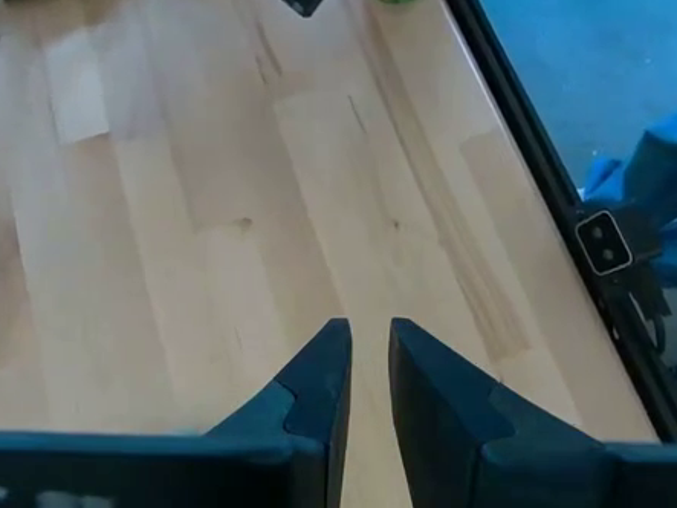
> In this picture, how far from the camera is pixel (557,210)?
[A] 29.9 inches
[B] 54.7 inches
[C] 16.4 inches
[C] 16.4 inches
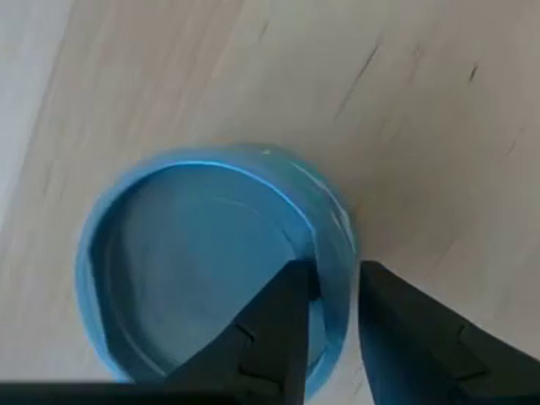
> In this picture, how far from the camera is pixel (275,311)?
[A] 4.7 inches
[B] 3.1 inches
[B] 3.1 inches
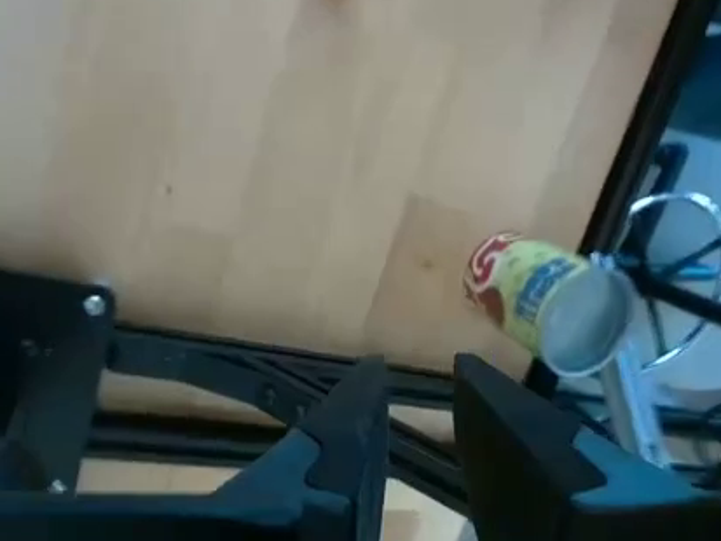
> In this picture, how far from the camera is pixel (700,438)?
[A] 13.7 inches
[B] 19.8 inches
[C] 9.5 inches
[B] 19.8 inches
